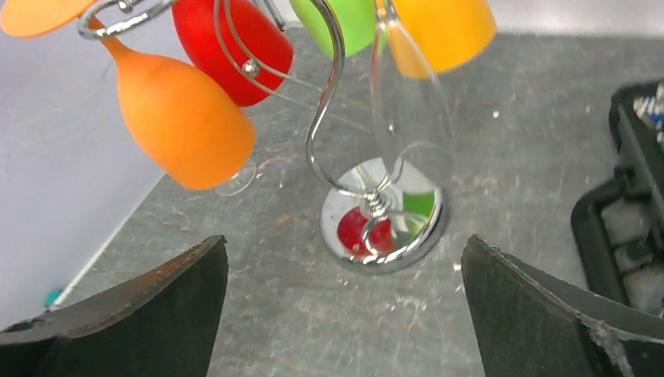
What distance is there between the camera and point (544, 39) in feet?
1.827

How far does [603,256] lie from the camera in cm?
35.2

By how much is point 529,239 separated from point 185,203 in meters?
0.473

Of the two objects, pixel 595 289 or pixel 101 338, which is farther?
pixel 595 289

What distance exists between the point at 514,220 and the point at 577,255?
0.218 feet

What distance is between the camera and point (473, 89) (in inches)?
21.88

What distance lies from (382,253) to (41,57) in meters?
0.545

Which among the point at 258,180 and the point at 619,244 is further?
the point at 258,180

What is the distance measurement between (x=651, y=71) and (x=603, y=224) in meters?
0.220

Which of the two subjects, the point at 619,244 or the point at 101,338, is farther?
the point at 619,244

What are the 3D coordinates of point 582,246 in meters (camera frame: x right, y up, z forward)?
(0.219, -0.051, 0.370)

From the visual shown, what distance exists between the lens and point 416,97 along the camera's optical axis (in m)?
0.295

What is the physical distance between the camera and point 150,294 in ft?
0.306

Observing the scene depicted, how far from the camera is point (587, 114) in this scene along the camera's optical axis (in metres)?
0.465

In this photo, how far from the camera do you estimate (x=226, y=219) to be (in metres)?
0.594

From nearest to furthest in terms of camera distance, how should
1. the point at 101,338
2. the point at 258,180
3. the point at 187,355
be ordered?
1. the point at 101,338
2. the point at 187,355
3. the point at 258,180

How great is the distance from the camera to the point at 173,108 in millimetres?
312

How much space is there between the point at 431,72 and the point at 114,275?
1.758 ft

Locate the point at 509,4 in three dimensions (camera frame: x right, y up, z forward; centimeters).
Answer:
(24.7, 25.5, 59.5)

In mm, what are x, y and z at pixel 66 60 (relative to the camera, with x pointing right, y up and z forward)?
(-383, 184, 642)

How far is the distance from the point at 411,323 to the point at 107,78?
1.934 feet

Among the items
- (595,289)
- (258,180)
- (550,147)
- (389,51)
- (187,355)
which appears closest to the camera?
(187,355)

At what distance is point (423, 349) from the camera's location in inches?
15.34
